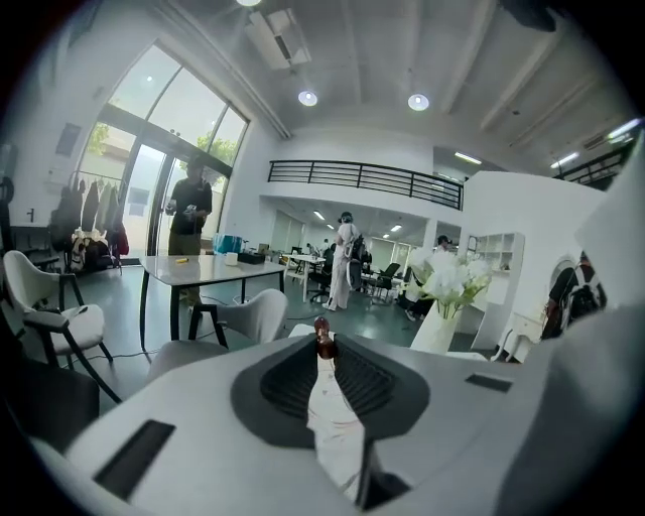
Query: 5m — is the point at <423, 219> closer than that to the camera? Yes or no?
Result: yes
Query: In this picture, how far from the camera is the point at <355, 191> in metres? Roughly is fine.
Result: About 3.8m from the camera.
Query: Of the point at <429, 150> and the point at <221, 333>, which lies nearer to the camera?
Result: Closer: the point at <221, 333>
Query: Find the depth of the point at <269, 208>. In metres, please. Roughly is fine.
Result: About 5.1m.
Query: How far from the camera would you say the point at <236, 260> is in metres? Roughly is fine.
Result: 1.1m or so.
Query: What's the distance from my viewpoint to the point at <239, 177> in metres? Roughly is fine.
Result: 3.6m from the camera.
